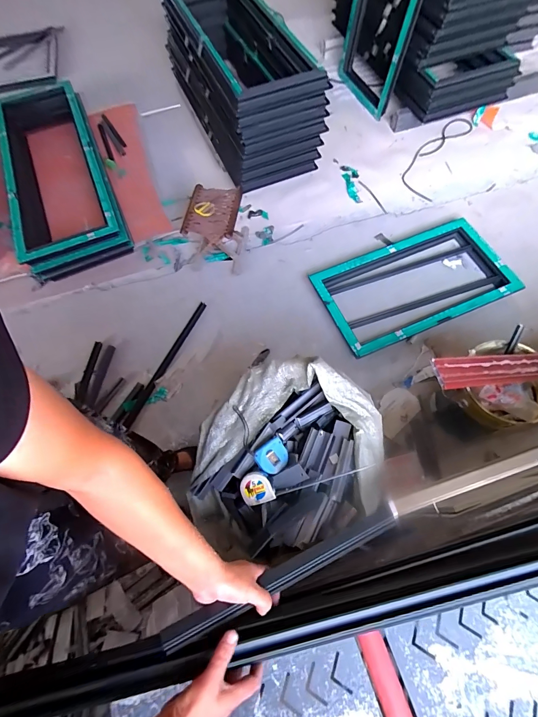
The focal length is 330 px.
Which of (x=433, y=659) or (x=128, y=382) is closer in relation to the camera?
(x=433, y=659)

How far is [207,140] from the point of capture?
2075 millimetres

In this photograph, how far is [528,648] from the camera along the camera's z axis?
519 millimetres

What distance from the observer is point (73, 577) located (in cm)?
54.5

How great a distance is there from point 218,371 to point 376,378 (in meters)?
0.71

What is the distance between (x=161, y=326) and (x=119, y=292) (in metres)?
0.27

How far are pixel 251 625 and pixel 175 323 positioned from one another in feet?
4.83

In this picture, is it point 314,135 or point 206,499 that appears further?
point 314,135

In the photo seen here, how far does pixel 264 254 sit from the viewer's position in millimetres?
1782

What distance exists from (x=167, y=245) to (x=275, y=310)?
0.73 meters

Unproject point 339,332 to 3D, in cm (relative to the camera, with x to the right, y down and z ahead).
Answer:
(32.6, -11.9, 153.9)

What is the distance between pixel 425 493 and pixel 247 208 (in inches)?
67.61

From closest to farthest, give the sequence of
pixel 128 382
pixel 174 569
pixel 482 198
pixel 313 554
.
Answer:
1. pixel 174 569
2. pixel 313 554
3. pixel 128 382
4. pixel 482 198

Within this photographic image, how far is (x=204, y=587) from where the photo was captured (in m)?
0.43

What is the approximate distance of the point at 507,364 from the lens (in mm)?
1010

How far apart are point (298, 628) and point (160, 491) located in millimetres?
289

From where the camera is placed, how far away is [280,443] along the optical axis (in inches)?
28.20

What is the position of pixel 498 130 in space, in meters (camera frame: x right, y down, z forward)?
(1.422, -1.410, 2.104)

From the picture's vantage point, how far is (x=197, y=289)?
1.71 metres

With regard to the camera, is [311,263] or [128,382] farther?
[311,263]

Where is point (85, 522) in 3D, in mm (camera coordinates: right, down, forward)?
(-334, 300, 599)

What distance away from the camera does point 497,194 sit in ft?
6.15

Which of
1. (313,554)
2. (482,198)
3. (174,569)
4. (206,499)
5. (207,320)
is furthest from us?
(482,198)
